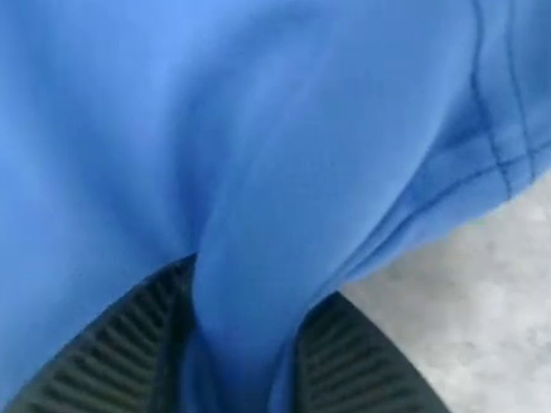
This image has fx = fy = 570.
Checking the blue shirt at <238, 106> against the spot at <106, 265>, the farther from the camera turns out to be the spot at <106, 265>.
